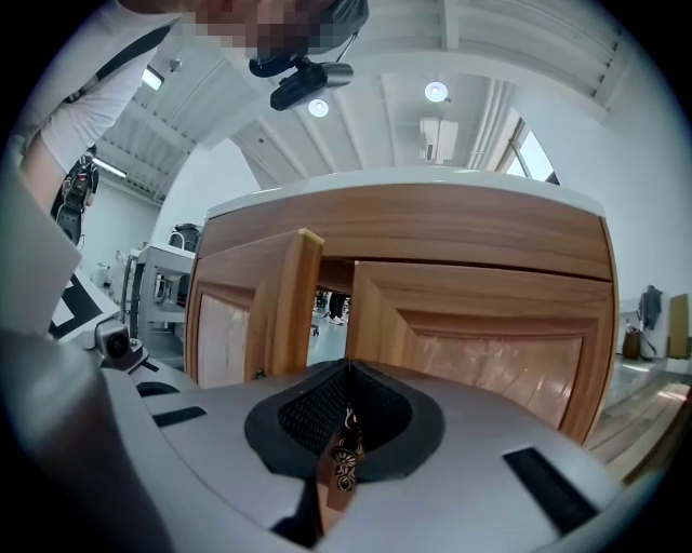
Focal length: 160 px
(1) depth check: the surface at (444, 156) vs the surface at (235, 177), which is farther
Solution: The surface at (444, 156)
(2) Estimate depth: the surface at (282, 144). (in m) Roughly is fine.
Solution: 5.4 m
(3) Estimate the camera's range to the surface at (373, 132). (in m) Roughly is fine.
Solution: 4.7 m
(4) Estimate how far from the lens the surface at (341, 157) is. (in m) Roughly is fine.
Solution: 6.0 m
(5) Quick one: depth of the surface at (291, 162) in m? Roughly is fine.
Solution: 6.3 m
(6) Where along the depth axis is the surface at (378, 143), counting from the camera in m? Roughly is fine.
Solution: 5.1 m
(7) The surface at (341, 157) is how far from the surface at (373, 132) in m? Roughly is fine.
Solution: 1.8 m
